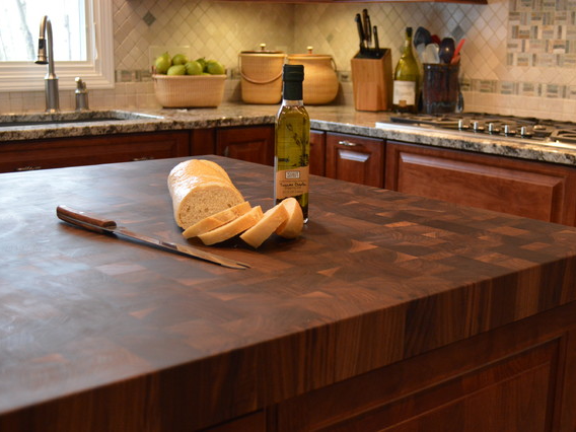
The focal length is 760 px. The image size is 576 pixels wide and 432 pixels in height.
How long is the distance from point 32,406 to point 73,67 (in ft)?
10.7

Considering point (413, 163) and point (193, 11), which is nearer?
point (413, 163)

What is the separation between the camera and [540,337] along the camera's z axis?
1.18 meters

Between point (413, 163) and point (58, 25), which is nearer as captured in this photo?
point (413, 163)

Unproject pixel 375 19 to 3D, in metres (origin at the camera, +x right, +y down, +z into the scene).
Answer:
(0.46, -1.03, 3.95)

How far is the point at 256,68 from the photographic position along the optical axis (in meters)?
4.02

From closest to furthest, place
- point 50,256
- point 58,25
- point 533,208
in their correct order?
point 50,256
point 533,208
point 58,25

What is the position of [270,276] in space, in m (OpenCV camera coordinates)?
(-0.02, 0.08, 1.02)

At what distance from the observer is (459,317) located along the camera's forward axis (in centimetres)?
100

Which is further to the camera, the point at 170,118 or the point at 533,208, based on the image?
the point at 170,118

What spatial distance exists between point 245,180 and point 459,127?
4.58 feet

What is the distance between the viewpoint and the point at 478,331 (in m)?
1.04

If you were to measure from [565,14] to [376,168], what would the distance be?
1.02 metres

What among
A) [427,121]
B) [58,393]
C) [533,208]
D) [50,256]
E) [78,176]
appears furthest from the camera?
[427,121]

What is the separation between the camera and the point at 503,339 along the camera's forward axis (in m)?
1.12

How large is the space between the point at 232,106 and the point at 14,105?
1056 millimetres

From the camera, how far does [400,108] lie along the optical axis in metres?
3.61

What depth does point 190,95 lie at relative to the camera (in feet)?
12.0

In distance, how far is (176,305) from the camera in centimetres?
89

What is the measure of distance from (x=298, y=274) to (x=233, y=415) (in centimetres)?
28

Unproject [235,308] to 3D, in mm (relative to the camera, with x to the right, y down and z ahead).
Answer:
(-61, 109, 889)

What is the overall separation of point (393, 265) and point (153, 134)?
2267 mm

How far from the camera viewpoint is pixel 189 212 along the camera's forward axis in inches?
49.9
